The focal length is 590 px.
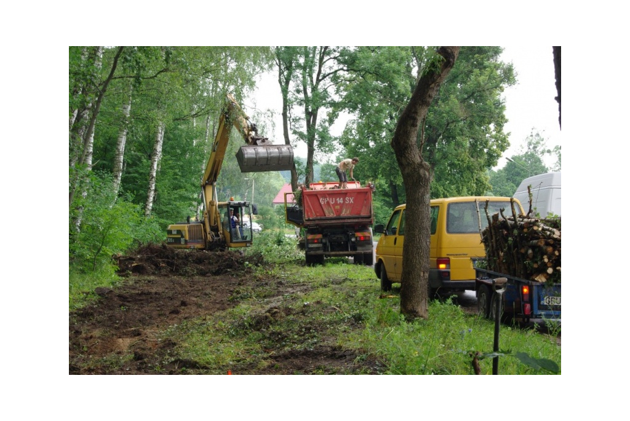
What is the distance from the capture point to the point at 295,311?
8.92 meters

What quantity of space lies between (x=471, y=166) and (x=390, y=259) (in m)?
18.7

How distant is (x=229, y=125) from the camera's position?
16594 mm

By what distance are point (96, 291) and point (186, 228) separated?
6946 mm

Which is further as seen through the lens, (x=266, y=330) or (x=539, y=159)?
(x=539, y=159)

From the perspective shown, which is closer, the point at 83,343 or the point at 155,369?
the point at 155,369

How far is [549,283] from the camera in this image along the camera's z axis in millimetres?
7000

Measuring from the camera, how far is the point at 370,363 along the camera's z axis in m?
5.78

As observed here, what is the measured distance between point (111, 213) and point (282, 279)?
417cm

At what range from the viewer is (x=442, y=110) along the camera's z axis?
26672 millimetres

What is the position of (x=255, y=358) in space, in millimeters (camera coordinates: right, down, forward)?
(-665, 1645, 6543)

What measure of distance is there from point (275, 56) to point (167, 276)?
33.5 ft

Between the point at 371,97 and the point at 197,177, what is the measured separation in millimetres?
8061

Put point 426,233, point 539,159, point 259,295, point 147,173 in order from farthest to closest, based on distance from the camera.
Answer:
point 539,159 → point 147,173 → point 259,295 → point 426,233

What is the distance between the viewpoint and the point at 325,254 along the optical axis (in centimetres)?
1677

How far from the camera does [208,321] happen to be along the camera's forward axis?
8.98 metres

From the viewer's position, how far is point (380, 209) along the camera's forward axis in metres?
28.9

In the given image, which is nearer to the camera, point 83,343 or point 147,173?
point 83,343

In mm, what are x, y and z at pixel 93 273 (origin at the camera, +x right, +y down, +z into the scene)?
(-4908, 1402, 13055)

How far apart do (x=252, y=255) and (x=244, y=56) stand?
6.13 m

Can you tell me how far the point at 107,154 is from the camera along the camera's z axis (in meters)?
22.1

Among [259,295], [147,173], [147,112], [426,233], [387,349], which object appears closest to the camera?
[387,349]

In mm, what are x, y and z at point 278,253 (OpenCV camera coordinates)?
(-1334, 1570, 21500)
